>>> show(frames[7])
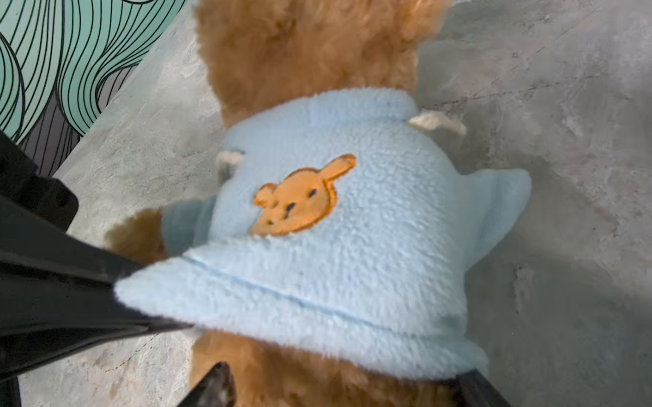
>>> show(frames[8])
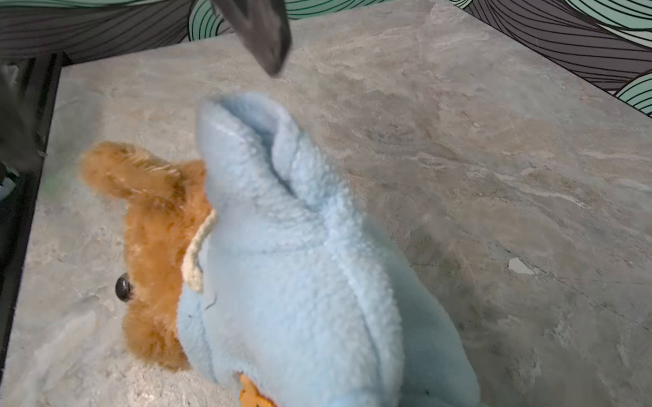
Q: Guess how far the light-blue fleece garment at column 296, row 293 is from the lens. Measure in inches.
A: 3
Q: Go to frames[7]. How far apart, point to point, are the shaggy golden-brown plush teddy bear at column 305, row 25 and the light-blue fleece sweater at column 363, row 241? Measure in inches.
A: 4
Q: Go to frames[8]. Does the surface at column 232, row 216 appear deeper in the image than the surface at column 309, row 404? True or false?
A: true
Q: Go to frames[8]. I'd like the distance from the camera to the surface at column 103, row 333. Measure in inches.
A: 10
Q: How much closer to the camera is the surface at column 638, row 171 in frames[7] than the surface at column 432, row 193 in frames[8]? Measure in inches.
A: 7
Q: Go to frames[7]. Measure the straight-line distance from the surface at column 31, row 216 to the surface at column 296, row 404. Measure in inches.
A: 3
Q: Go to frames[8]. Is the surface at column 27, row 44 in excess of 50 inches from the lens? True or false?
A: false
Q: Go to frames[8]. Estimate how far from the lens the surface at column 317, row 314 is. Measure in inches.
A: 3
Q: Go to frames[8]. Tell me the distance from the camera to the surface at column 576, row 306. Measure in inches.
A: 10
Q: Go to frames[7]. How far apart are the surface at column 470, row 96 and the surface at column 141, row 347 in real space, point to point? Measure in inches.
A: 13
